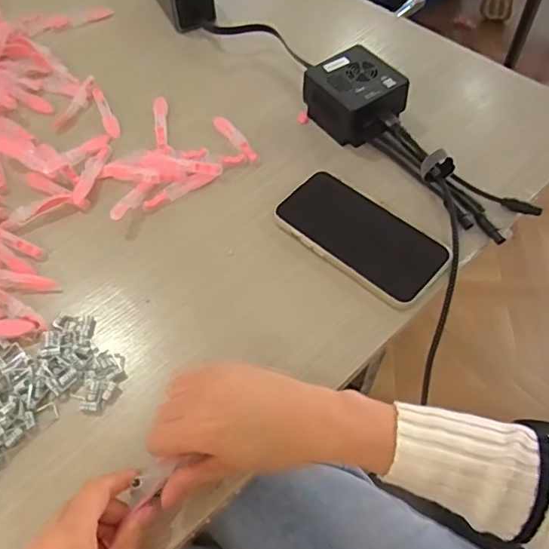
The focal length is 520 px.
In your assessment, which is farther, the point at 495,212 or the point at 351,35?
the point at 351,35

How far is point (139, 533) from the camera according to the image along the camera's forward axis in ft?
1.037

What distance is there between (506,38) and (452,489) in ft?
5.929

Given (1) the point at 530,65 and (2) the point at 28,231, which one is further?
(1) the point at 530,65

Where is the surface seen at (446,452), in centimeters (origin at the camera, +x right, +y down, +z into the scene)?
(10.6, 11.0, 32.5)

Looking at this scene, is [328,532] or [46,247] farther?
[46,247]

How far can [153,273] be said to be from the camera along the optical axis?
0.445 metres

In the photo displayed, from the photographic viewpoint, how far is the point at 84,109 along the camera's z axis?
1.830ft

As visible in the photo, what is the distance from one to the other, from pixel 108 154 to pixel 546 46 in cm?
168.9

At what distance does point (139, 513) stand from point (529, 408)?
1.077 m

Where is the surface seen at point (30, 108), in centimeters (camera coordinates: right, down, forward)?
(-25.9, -17.7, 55.0)

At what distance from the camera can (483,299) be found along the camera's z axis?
126.6cm

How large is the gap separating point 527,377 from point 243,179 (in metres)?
0.972

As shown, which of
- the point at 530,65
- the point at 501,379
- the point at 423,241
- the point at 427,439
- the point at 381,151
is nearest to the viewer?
the point at 427,439

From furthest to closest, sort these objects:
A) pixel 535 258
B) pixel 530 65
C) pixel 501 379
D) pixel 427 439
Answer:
pixel 530 65 → pixel 535 258 → pixel 501 379 → pixel 427 439

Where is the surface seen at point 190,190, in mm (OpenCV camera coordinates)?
(-79, -79, 489)

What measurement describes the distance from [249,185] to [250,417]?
0.778 feet

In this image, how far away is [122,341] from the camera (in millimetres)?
409

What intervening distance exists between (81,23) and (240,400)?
0.554 meters

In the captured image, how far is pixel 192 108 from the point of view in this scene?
1.797 feet

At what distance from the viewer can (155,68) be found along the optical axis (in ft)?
1.911

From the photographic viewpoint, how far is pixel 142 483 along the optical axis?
337 mm

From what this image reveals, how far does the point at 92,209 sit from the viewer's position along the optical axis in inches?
19.18
